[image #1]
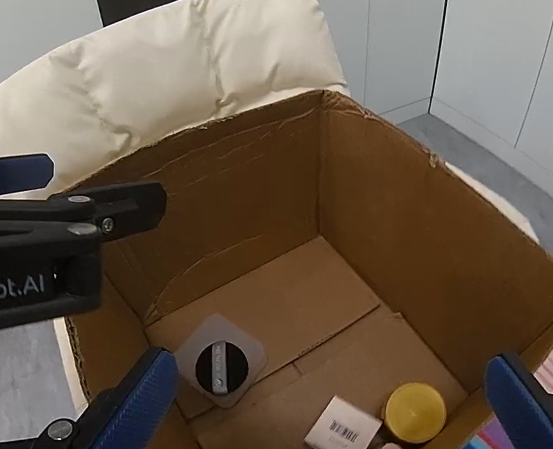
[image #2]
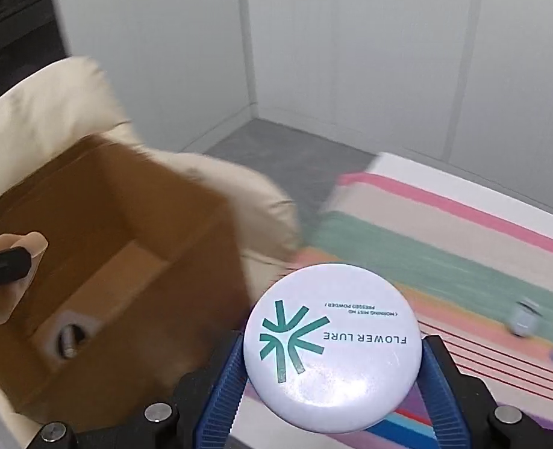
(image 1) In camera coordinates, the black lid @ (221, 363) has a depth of 33.7cm.
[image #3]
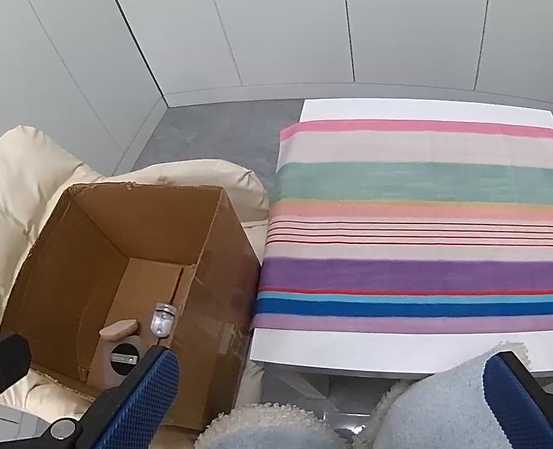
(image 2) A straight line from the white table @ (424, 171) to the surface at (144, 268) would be 50.4cm long.
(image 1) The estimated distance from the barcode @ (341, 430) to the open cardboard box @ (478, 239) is 19.6cm.
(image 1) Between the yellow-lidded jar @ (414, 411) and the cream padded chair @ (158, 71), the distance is 46.8cm.
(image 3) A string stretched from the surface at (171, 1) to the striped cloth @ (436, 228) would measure 127.1cm.
